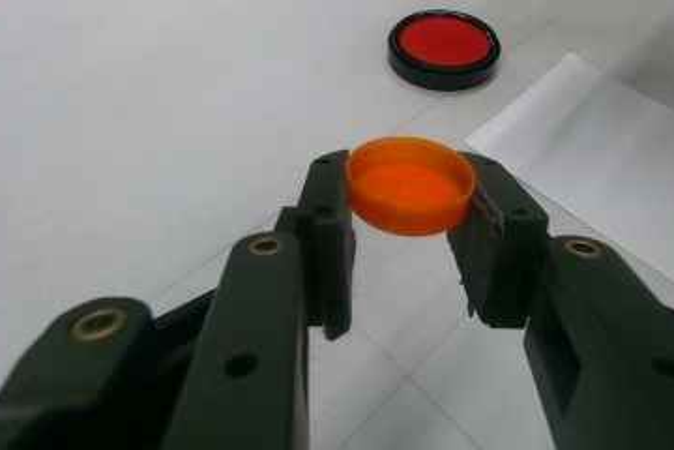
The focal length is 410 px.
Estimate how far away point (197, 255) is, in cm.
17.4
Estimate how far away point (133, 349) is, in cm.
5.7
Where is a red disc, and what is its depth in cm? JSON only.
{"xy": [444, 42], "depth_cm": 24.9}
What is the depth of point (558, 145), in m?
0.217
